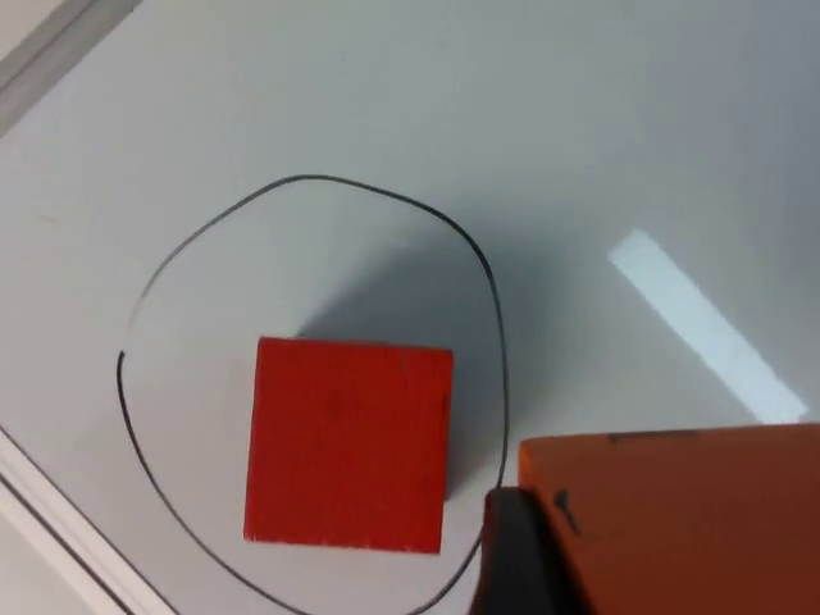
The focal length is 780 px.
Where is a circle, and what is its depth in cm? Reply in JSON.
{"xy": [493, 308], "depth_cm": 25.3}
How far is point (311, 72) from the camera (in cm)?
25.7
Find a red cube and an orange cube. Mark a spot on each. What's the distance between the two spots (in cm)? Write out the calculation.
Red cube: pixel (347, 442), depth ≈ 19.3 cm
Orange cube: pixel (679, 519), depth ≈ 11.1 cm
Offset across the image ≈ 5.3 cm
Depth offset = 19.3 - 11.1 = 8.2 cm
Total distance = √(offset across the image² + depth offset²) = √(5.3² + 8.2²) = 9.8 cm
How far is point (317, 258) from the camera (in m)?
0.25
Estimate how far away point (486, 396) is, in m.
0.25
